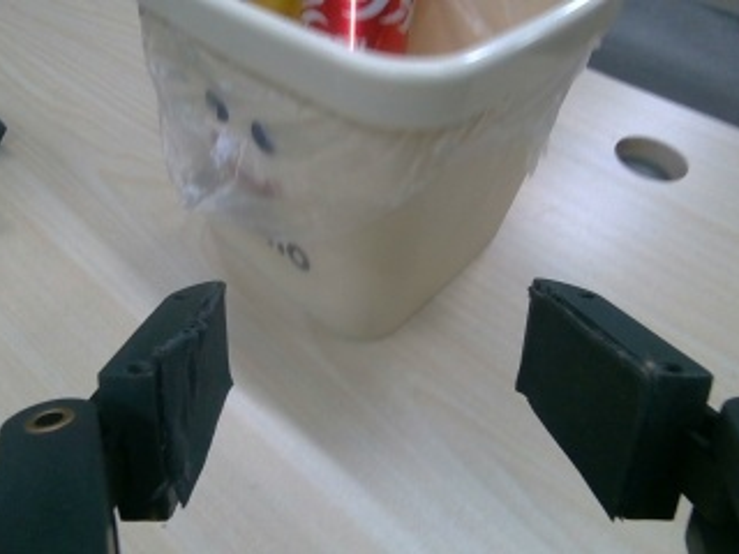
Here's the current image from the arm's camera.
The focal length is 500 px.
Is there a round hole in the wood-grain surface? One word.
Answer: yes
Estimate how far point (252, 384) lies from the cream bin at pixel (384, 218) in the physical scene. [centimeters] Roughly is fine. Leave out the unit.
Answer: 11
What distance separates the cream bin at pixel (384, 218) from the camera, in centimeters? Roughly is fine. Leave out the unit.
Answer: 18
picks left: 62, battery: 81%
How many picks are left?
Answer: 62 picks
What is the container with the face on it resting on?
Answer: a light wood-grain surface
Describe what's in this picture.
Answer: A cream bin with a clear plastic liner and a simple face on its side stands on a light wood-grain surface, with a red can inside it and two black gripper fingers in the foreground.
